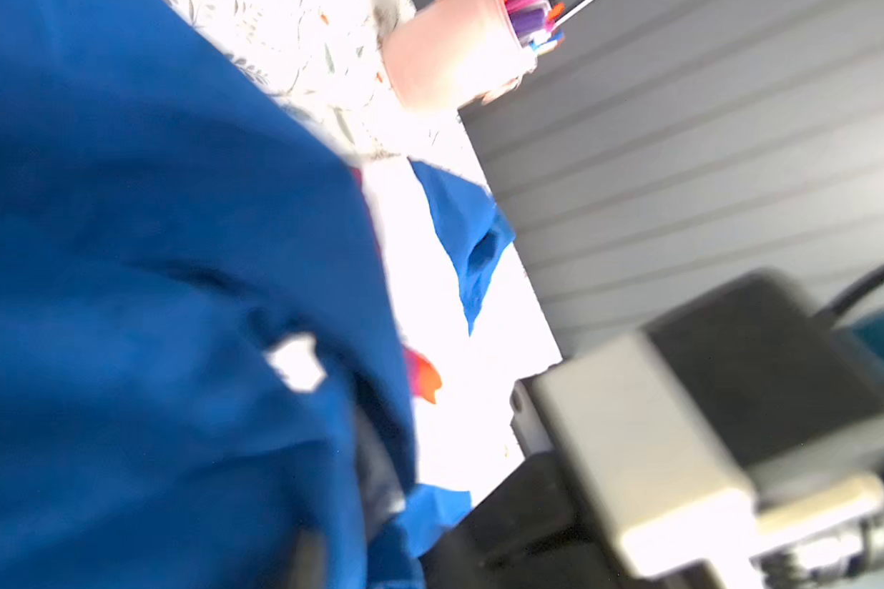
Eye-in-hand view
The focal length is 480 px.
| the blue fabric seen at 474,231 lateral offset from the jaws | Right: 8.9 centimetres |
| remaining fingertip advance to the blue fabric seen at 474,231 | 32.6 centimetres |
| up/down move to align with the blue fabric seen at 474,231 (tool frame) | Down: 6.8 centimetres |
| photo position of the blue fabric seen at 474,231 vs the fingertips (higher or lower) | Higher |
